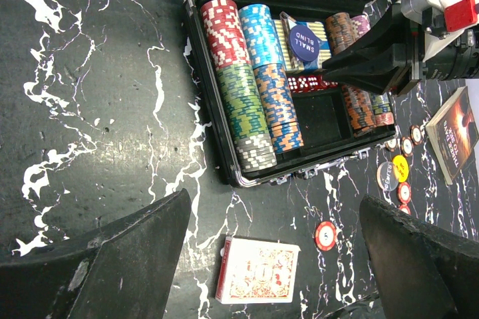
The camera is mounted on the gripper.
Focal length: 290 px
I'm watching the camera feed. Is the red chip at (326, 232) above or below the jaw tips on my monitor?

below

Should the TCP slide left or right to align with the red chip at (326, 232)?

right

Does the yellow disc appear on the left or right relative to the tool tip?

right

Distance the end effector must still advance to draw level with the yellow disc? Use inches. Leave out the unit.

9.8

